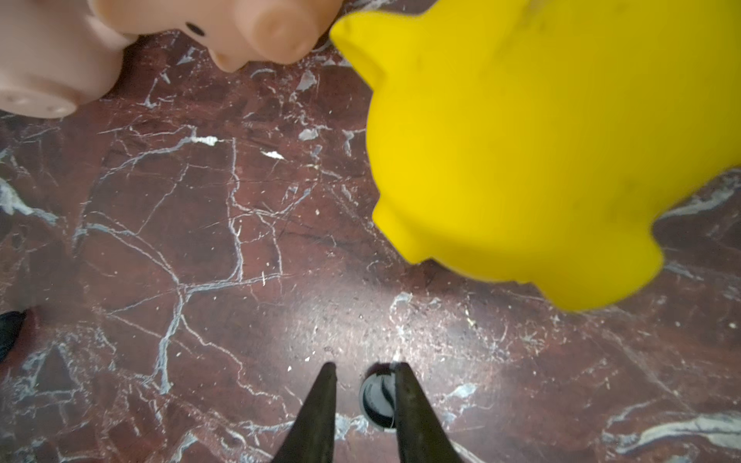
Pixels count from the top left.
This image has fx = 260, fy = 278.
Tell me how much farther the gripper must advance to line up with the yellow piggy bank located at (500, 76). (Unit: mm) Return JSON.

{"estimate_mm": 11}

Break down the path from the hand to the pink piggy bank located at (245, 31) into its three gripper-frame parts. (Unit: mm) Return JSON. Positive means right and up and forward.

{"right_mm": -52, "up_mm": 108, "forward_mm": 72}

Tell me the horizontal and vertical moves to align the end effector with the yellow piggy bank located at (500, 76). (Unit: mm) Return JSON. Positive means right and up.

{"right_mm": 33, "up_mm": 90}

